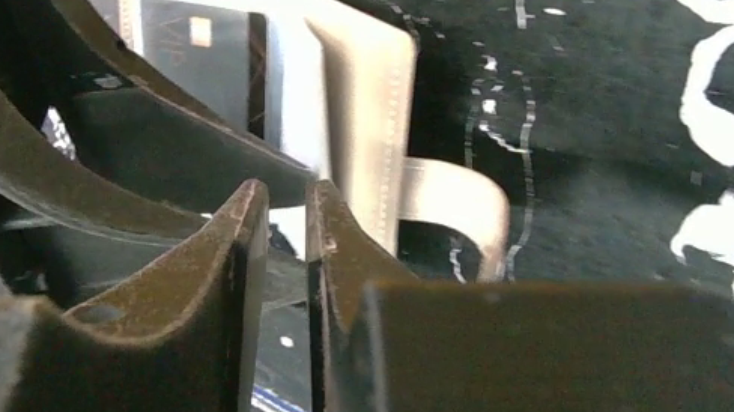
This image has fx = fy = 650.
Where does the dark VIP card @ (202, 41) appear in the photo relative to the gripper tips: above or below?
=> Above
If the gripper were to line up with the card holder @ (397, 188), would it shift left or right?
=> Right
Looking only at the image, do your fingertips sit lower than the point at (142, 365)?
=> No
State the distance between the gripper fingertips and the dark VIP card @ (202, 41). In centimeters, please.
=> 12.4 cm
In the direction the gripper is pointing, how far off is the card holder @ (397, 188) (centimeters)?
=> 3.4 cm
